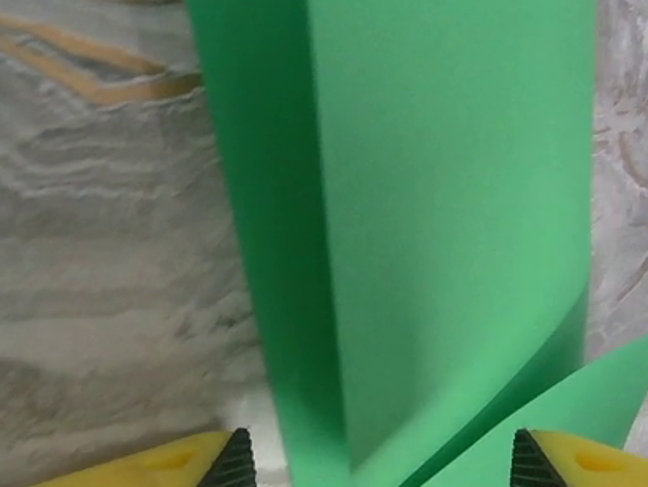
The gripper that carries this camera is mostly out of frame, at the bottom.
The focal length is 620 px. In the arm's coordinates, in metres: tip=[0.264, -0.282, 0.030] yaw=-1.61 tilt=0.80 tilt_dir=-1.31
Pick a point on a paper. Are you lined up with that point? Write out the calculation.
Paper: pixel (406, 157)
Where the gripper would land, going straight down: (313, 423)
Gap right in the picture ≈ 0.020 m
Gap up in the picture ≈ 0.043 m
Picture right, in the arm's axes = (cos(yaw), sin(yaw)) = (cos(-1.61), sin(-1.61)) = (-0.039, -0.999)
Picture up, in the arm's axes = (-sin(yaw), cos(yaw)) = (0.999, -0.039)
Move = gap right * picture right + gap up * picture up = 0.020 * (-0.039, -0.999) + 0.043 * (0.999, -0.039) = (0.042, -0.022) m
New position = tip + move = (0.264, -0.282) + (0.042, -0.022) = (0.306, -0.304) m
Distance to move = sqrt(0.042^2 + (-0.022)^2) = 0.047 m
Lined up (within 0.02 m)? 0.047 >= 0.02, so no
